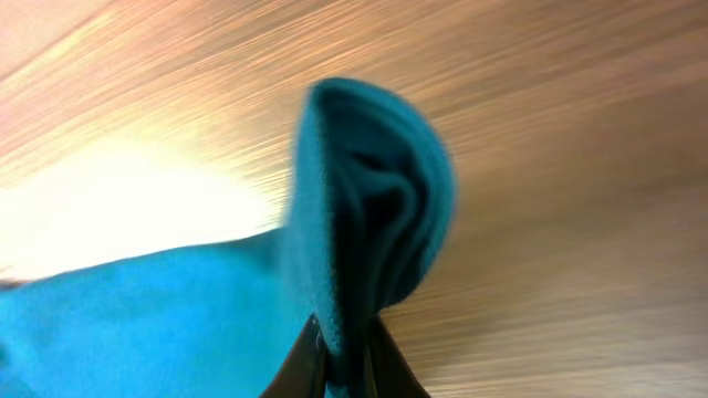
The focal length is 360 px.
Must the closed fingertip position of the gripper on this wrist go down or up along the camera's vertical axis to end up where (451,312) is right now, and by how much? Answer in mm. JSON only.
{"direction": "down", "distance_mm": 39}

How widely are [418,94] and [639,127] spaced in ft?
0.434

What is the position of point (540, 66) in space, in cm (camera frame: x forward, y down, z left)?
(22.6, -8.3, -12.0)

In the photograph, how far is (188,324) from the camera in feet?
0.972

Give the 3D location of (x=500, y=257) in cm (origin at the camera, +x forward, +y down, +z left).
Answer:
(22.5, 3.7, -9.4)

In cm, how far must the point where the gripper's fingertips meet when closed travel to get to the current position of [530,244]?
16.7

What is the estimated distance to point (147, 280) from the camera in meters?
0.315

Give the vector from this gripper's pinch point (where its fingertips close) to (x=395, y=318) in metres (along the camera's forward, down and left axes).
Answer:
(0.149, 0.048, -0.031)

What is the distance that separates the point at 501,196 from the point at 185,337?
27.0 cm

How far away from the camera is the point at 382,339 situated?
74 millimetres

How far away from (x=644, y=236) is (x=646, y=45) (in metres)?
0.111

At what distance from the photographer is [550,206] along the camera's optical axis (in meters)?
0.218

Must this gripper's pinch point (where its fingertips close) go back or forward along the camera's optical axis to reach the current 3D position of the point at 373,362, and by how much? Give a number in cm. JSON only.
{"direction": "back", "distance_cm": 2.7}

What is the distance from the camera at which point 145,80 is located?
34.7 centimetres

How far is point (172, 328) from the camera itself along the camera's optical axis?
302mm

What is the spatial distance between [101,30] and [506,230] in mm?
437

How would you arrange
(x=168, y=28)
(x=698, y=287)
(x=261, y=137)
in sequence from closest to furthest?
(x=698, y=287)
(x=261, y=137)
(x=168, y=28)

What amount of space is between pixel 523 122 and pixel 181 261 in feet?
0.935

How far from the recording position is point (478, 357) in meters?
0.224

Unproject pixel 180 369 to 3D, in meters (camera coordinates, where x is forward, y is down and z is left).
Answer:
(0.295, 0.143, 0.141)

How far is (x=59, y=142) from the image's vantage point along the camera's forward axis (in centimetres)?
38.4

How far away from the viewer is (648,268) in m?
0.198

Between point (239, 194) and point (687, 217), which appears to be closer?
point (687, 217)

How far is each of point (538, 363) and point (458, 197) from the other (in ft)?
0.361

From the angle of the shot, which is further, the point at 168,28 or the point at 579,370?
the point at 168,28

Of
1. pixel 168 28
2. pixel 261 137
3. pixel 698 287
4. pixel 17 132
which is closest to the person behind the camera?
pixel 698 287
